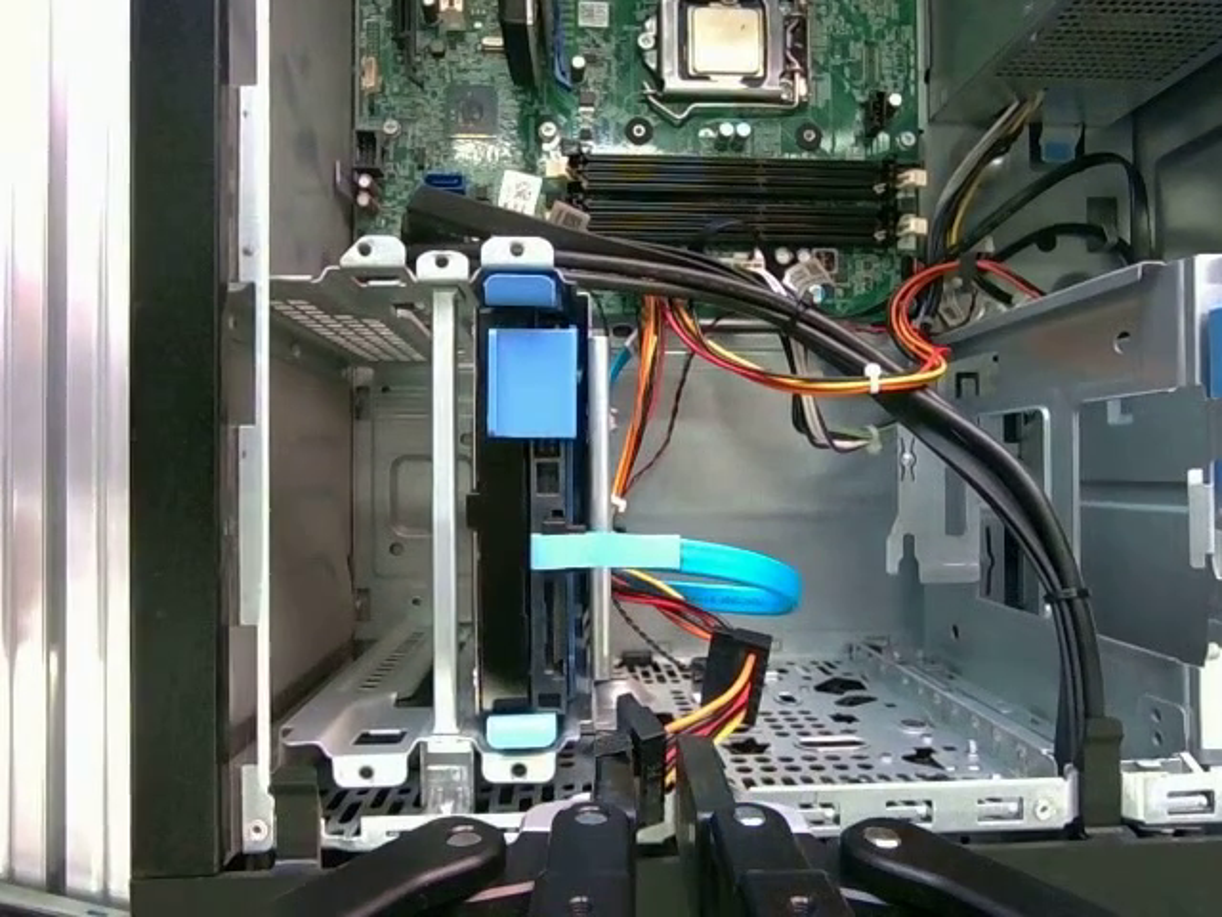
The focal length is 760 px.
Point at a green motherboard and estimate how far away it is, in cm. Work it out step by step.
Pixel: (443, 106)
Edge pixels: (358, 116), (917, 116)
Apparent size = 917 − 358 = 559 px
True size ≈ 24.5 cm
Distance from the camera = focal length × true size / apparent size = 760 × 24.5 / 559 = 33.3 cm
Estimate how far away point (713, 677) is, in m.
0.193
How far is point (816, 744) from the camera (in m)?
0.231
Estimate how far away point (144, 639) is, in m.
0.159
